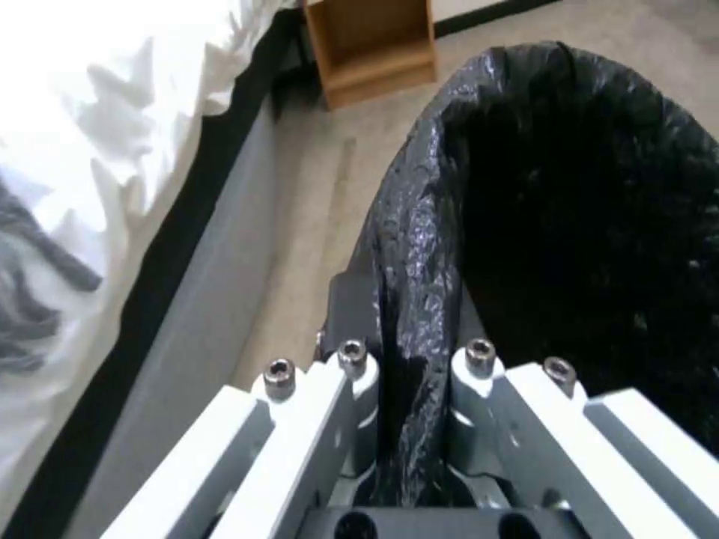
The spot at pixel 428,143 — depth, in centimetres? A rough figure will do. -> ~12 cm
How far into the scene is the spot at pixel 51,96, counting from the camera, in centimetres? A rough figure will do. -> ~36 cm
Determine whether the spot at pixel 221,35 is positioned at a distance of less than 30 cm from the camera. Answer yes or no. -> no
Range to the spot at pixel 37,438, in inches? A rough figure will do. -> ~13 in
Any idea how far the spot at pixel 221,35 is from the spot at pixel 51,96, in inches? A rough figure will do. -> ~14 in
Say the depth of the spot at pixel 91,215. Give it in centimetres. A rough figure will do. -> ~37 cm
